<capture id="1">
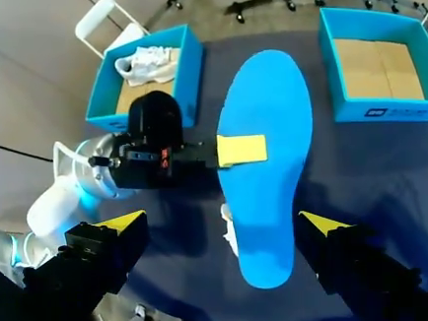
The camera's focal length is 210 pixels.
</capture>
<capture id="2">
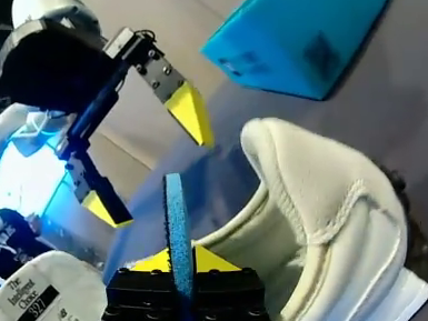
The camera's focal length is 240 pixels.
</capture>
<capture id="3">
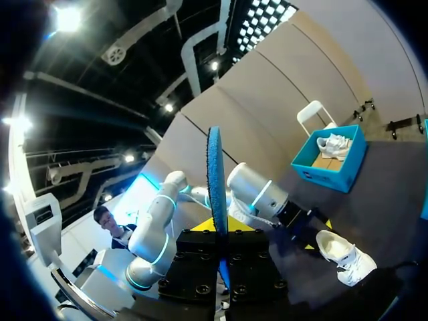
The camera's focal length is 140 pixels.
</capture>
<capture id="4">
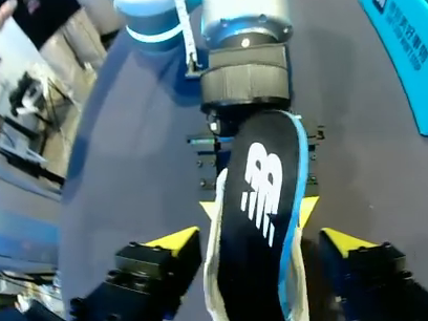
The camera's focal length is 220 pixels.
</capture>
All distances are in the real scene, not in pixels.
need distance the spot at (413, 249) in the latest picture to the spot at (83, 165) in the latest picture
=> 0.552 m
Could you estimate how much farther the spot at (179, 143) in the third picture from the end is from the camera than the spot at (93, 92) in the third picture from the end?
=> 0.601 m
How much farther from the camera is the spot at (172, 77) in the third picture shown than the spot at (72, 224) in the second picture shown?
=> 2.386 m
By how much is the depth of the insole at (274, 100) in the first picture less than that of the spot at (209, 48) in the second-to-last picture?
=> 3.817 m
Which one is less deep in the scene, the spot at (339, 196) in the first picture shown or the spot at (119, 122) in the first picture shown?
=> the spot at (339, 196) in the first picture shown
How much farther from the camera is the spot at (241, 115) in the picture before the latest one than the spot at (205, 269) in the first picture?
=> 1.275 m
